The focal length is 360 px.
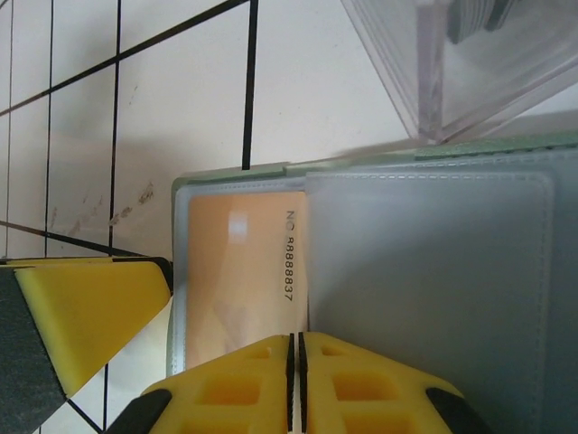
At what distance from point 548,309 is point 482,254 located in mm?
14

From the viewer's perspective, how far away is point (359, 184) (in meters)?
0.09

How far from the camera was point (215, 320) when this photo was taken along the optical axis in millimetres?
119

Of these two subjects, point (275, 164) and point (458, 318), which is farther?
point (275, 164)

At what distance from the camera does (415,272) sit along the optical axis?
0.08 m

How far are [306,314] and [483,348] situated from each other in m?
0.04

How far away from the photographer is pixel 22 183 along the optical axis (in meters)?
0.29

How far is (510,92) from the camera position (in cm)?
7.3

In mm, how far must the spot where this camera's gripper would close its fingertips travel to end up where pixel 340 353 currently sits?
19

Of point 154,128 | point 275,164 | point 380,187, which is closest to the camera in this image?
point 380,187

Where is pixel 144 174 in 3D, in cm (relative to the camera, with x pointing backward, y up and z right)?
(-16.5, 2.2, -6.7)

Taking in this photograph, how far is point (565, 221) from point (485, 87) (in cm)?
3.2

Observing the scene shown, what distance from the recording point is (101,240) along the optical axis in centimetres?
19.4

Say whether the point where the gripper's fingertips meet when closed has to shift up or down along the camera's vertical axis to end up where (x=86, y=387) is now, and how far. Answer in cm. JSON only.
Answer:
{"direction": "down", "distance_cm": 6.3}

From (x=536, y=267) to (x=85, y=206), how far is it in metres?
0.22

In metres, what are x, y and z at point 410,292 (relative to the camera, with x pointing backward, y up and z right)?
(-0.078, -0.016, 0.027)

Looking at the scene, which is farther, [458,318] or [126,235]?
[126,235]

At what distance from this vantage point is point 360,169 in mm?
88

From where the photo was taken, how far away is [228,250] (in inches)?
4.57

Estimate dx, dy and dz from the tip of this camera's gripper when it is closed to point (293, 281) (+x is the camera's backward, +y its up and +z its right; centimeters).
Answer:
(-0.6, 1.8, -0.1)

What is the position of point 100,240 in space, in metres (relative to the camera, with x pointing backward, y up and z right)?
(-0.194, -0.011, -0.103)

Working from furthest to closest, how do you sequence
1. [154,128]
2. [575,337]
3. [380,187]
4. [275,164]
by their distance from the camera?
[154,128] → [275,164] → [380,187] → [575,337]

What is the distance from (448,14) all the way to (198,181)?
0.314 ft

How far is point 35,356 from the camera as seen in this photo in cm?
8.9

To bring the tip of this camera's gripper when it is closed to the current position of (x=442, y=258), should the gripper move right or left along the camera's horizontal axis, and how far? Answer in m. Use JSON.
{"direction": "right", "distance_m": 0.030}

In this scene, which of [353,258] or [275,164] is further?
[275,164]

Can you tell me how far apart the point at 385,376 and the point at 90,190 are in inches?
7.68
